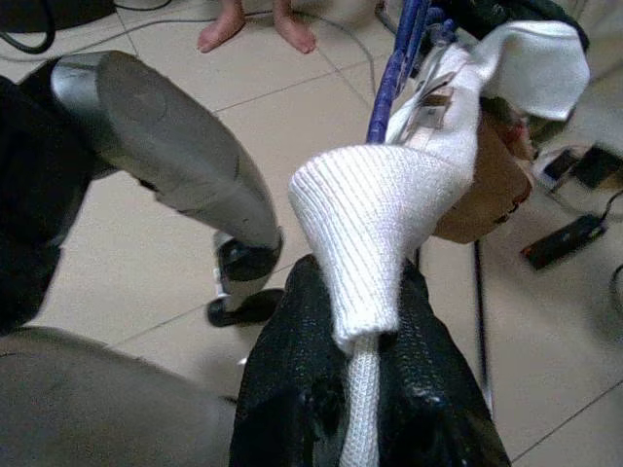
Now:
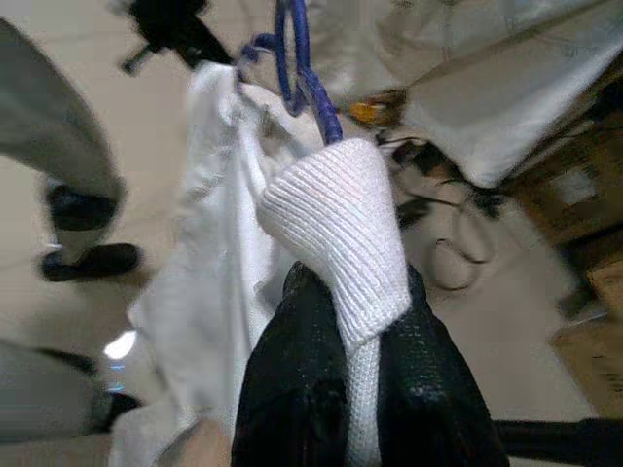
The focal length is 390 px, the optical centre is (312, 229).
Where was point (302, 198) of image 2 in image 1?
moved
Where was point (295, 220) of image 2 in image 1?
moved
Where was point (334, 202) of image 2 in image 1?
moved
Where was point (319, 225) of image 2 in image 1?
moved
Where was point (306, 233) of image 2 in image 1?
moved
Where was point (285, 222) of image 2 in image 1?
moved
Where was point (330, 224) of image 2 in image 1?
moved
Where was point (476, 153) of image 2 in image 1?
out of view
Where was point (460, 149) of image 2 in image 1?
out of view
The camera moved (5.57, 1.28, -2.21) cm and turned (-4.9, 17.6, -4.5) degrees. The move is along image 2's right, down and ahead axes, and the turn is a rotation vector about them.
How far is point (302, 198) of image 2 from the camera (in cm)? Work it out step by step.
In image 1: it moved, so can't triangulate
Depth by eye ≈ 6.8 cm
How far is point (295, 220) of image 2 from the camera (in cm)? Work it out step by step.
In image 1: it moved, so can't triangulate
Depth by eye ≈ 6.9 cm
